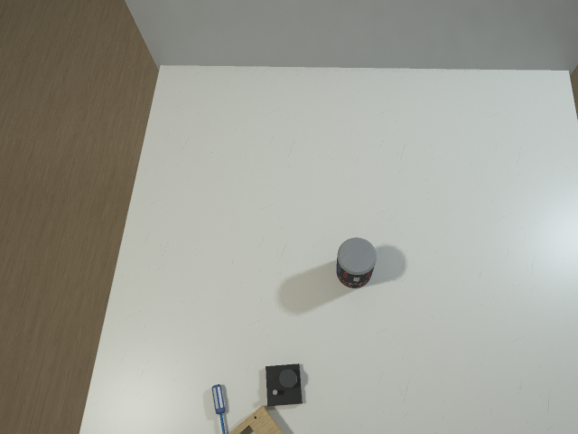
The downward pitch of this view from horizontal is 67°.
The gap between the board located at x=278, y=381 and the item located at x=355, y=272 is 18.1 centimeters.
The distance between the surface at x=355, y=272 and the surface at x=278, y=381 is 25.6 centimeters.
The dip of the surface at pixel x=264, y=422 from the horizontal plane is 0°.
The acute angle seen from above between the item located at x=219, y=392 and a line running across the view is 77°.
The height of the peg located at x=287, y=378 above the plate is 2.4 centimeters.
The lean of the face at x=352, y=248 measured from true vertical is 90°.
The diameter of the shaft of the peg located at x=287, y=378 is 3.3 centimeters.
